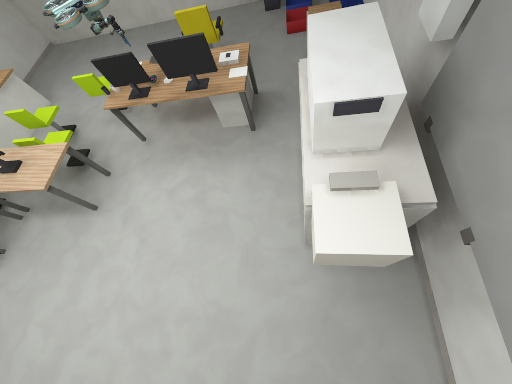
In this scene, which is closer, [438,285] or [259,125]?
[438,285]

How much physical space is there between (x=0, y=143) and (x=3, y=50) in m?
2.626

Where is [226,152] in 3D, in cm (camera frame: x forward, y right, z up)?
(310.8, -41.2, 55.1)

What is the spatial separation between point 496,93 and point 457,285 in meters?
1.296

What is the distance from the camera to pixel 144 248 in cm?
273.0

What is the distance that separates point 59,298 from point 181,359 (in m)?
1.759

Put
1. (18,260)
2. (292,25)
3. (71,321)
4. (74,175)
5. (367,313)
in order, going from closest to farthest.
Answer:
(367,313) < (71,321) < (18,260) < (74,175) < (292,25)

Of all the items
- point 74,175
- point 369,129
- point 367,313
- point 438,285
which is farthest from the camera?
point 74,175

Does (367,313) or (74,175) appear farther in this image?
(74,175)

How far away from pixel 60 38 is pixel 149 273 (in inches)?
265.33

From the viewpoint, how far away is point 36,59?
5354 mm

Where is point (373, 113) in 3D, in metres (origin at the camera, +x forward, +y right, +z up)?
(1.188, 0.627, 0.419)

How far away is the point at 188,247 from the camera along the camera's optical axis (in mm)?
2619

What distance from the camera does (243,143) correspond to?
10.222 feet

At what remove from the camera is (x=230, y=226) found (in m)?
2.625

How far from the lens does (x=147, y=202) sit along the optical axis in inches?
118.77

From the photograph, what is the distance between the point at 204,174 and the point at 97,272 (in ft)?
5.789

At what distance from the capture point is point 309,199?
1418mm

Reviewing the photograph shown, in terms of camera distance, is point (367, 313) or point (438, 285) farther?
point (367, 313)

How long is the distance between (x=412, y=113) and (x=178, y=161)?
2850 millimetres

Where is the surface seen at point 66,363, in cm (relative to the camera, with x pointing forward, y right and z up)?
(234.1, -199.2, -180.3)

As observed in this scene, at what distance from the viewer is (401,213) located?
45.19 inches

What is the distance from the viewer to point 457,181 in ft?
4.258
